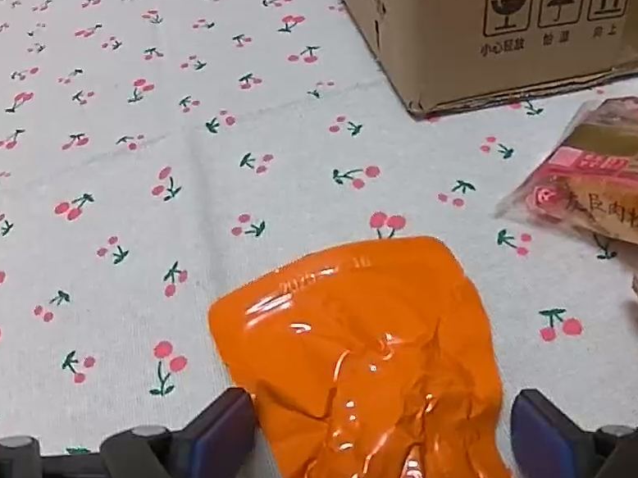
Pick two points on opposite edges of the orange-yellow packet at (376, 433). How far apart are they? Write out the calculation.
Real size ≈ 5.8 cm
Endpoints: (283, 477), (498, 376)
Apparent size = √((498 - 283)² + (477 - 376)²) = 238 px
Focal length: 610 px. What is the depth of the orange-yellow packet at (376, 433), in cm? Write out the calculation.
Distance = focal length · real size / apparent size = 610 · 5.8 / 238 = 14.9 cm
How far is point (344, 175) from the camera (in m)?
0.225
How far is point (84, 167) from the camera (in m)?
0.234
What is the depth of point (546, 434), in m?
0.117
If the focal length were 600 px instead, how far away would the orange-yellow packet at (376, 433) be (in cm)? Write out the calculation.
Distance = focal length · real size / apparent size = 600 · 5.8 / 238 = 14.6 cm
